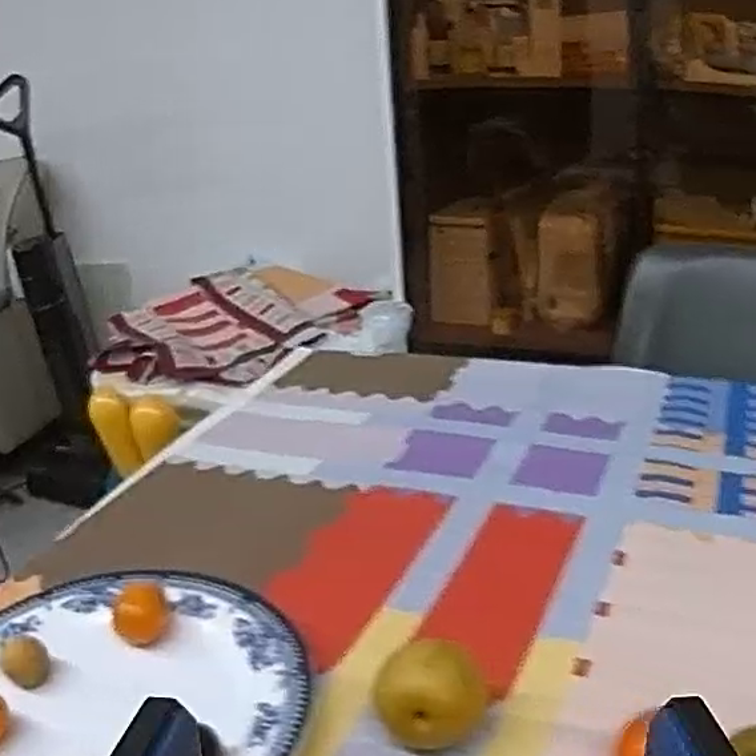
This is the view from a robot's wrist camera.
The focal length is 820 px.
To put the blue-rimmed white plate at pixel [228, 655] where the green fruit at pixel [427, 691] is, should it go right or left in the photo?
Right.
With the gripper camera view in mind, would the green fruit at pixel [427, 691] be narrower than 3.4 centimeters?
No.
